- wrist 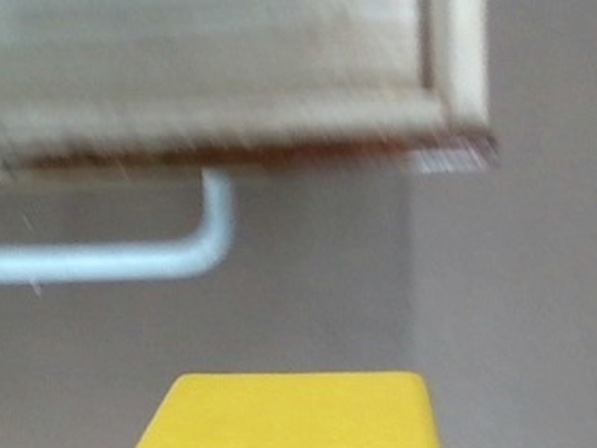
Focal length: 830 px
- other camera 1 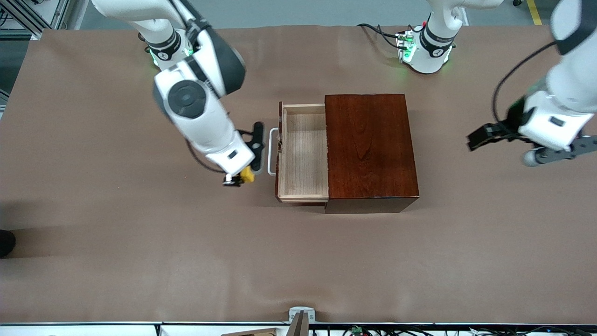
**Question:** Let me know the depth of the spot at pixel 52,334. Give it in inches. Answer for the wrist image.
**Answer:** The spot at pixel 52,334 is at a depth of 16.2 in.

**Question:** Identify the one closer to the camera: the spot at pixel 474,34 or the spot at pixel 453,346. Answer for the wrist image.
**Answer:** Of the spot at pixel 474,34 and the spot at pixel 453,346, nearest the camera position is the spot at pixel 474,34.

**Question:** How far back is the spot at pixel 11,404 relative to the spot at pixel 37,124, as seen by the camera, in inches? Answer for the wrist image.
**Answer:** The depth gap between the spot at pixel 37,124 and the farther spot at pixel 11,404 is 6.5 in.

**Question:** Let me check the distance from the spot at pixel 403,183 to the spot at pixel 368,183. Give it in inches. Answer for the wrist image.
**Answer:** Taking depth into account, the spot at pixel 403,183 and the spot at pixel 368,183 are 0.7 in apart.

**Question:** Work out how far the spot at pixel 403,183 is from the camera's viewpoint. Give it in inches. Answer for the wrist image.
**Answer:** The spot at pixel 403,183 lies at roughly 15.7 in from the camera.

